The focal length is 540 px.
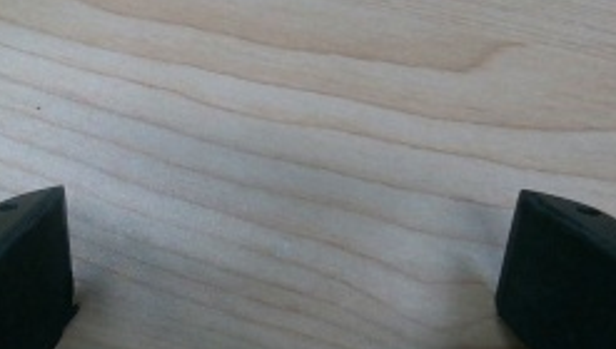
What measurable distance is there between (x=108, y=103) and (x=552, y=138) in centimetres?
9.8

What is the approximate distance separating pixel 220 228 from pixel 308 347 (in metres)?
0.03

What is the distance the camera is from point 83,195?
0.347ft

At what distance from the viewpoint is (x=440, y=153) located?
0.396 feet

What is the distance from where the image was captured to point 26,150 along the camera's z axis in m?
0.11

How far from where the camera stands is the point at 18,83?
11.8 cm

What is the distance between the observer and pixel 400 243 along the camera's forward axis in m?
0.11

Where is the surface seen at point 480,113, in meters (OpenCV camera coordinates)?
(0.037, -0.013, 0.127)

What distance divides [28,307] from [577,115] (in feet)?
0.39

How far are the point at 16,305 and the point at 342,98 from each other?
0.08m

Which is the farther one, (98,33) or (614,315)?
(98,33)

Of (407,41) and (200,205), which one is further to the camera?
(407,41)

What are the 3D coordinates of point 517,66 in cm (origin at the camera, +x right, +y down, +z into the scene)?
(4.8, -2.5, 13.6)

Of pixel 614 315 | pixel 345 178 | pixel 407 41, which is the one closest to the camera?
pixel 614 315

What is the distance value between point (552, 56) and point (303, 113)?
0.06 meters

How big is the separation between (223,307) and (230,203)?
22mm

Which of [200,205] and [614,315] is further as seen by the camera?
[200,205]

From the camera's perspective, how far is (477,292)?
106 millimetres

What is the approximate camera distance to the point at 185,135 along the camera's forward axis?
116mm

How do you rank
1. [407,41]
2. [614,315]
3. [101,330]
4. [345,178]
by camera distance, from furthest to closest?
1. [407,41]
2. [345,178]
3. [101,330]
4. [614,315]

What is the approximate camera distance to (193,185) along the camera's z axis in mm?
110

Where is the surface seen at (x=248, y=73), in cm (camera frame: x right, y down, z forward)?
(-1.4, -2.3, 12.6)

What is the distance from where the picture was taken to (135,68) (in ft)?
0.41
